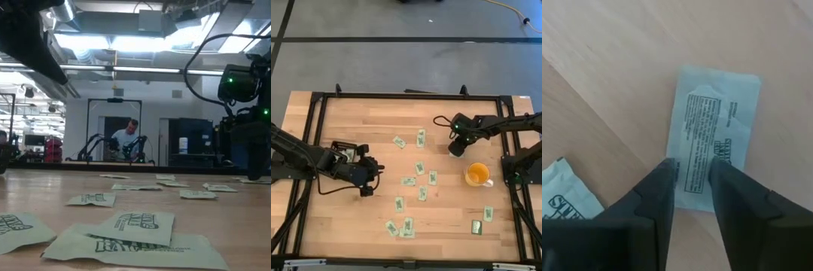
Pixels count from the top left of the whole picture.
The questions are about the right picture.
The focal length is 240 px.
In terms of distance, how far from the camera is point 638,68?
0.329 feet

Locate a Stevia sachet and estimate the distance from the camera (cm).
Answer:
[714,135], 10.5 cm

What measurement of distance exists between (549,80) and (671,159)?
0.202 feet

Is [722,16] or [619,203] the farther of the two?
[722,16]

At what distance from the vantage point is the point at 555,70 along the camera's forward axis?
0.325 feet

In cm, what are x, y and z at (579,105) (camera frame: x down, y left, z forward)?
(-1.3, 4.2, 10.2)

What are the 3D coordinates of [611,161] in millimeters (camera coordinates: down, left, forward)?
(11, 29, 106)

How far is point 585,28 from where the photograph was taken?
97 millimetres

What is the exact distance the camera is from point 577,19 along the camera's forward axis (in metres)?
0.10

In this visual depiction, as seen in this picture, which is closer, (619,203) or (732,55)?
(619,203)

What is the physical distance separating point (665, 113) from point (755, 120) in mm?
38

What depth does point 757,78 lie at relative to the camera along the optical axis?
103 millimetres

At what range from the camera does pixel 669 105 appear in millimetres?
103

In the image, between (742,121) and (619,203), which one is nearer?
(619,203)

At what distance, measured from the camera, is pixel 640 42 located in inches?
3.89

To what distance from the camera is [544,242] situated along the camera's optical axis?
0.03 metres

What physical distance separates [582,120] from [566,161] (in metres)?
0.02
